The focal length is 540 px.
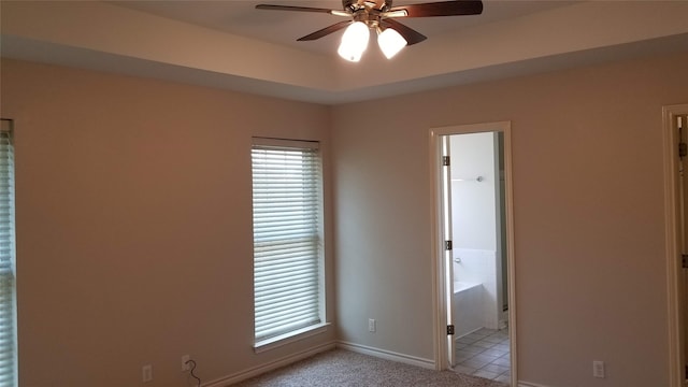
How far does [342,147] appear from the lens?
16.9ft

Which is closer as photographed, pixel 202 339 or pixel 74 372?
pixel 74 372

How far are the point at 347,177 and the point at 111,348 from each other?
2492mm

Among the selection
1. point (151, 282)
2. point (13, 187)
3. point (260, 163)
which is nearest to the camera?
point (13, 187)

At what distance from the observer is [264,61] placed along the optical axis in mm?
4008

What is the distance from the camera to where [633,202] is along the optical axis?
140 inches

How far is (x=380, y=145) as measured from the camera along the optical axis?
486cm

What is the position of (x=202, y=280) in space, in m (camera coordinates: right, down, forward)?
(-1.09, 0.67, 4.15)

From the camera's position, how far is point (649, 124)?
11.4ft

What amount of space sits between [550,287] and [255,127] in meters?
2.65

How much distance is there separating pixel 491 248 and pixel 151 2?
13.9 ft

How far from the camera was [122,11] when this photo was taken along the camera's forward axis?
321 centimetres

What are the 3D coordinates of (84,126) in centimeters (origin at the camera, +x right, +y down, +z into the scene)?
(-168, -44, 348)

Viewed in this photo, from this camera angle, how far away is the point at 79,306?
11.3 ft

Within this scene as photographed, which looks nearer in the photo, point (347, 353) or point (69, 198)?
point (69, 198)

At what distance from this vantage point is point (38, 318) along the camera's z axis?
327cm

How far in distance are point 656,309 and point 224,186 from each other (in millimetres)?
3198

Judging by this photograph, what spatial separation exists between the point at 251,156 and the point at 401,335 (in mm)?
2053

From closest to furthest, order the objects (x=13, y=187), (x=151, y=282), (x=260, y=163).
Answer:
(x=13, y=187), (x=151, y=282), (x=260, y=163)

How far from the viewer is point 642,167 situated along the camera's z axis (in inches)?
139

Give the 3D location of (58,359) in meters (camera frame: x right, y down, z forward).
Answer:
(-1.78, 1.04, 3.35)

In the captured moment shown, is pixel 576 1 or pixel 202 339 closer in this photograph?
pixel 576 1

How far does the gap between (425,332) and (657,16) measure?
9.55 ft
